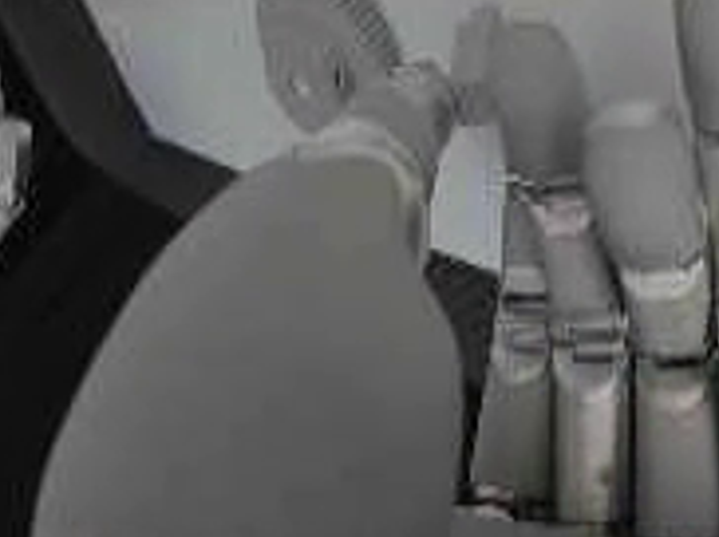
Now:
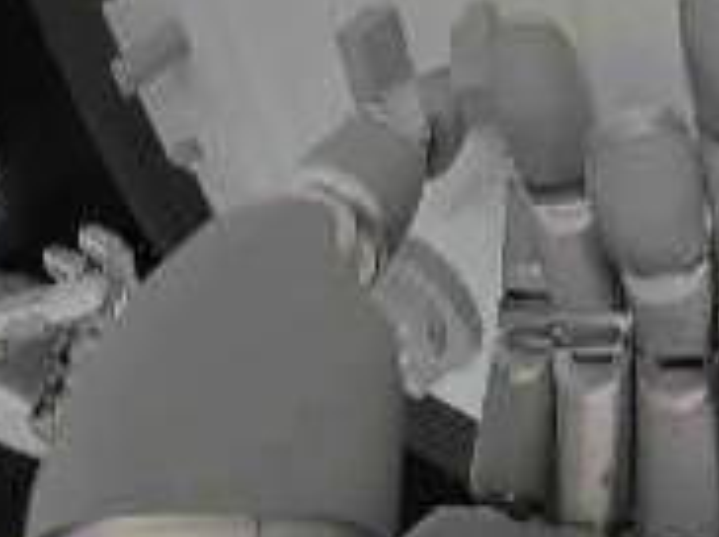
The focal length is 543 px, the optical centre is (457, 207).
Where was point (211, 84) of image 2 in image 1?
out of view
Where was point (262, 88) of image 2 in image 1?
out of view
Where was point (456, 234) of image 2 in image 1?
out of view
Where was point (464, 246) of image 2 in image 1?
out of view
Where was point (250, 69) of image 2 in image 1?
out of view
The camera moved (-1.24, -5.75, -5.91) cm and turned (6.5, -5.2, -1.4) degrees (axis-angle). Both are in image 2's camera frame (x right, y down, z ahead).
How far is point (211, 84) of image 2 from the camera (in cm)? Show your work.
Match in image 1: out of view, so can't triangulate
Depth by eye ≈ 26.0 cm
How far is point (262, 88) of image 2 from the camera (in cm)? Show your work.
Match in image 1: out of view, so can't triangulate
Depth by eye ≈ 24.1 cm
